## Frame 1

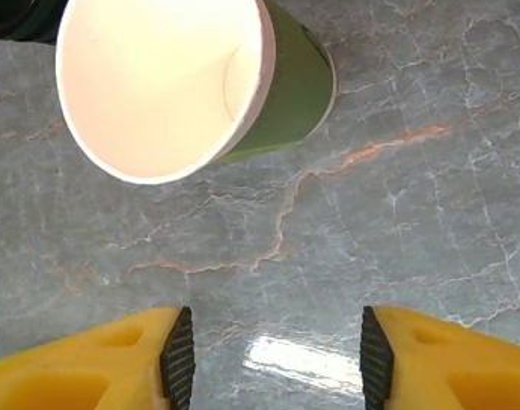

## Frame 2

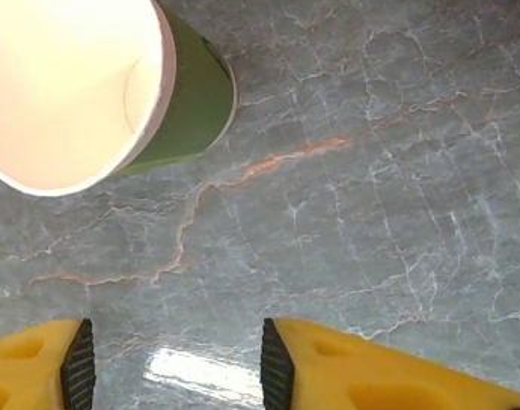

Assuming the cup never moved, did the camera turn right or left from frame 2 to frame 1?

left

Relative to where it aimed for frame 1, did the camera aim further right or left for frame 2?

right

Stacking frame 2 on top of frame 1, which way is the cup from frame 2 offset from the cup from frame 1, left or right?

left

